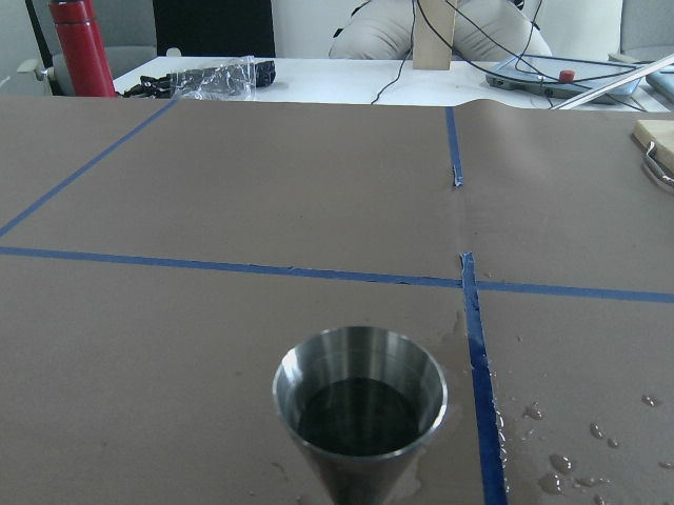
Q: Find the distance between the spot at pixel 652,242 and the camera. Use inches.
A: 15.6 inches.
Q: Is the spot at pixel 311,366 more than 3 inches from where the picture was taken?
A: Yes.
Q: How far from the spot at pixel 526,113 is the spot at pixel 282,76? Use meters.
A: 0.732 meters.
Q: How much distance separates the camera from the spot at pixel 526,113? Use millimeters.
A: 653 millimeters.
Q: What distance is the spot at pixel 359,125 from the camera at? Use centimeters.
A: 63.1 centimeters.
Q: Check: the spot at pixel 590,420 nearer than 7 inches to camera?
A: No.
